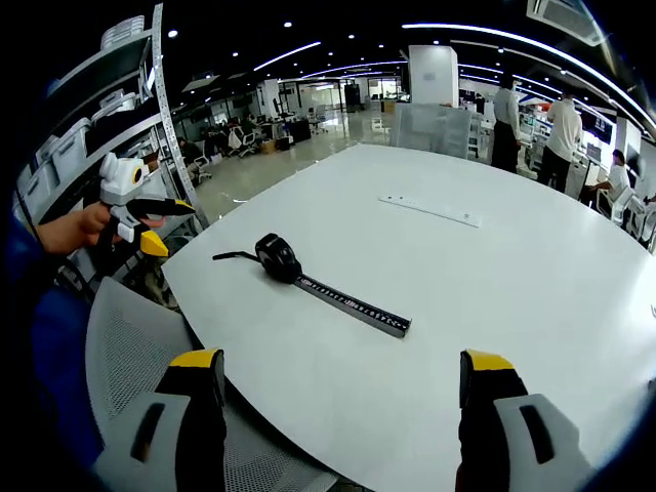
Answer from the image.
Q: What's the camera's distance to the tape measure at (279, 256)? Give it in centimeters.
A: 38.4
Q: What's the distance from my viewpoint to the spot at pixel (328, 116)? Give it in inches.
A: 207.5
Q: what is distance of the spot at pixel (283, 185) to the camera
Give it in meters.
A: 0.806
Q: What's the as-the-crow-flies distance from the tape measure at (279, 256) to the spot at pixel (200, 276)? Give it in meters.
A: 0.256
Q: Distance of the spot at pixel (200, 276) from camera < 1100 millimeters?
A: Yes.
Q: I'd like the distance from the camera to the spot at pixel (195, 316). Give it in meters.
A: 0.373
